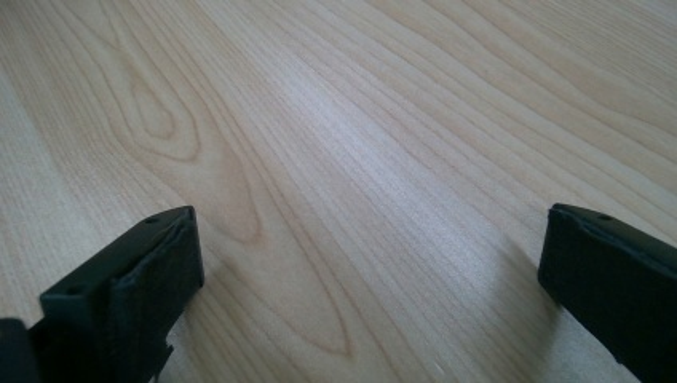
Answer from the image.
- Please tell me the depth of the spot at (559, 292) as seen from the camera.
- 7.9 cm
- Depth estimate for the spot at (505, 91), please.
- 12.6 cm
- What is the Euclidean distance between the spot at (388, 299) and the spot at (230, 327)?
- 4.2 cm
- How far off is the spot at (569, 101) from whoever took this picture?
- 12.4 cm
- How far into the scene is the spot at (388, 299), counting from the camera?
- 9.3 cm
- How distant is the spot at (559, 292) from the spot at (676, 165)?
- 7.5 cm
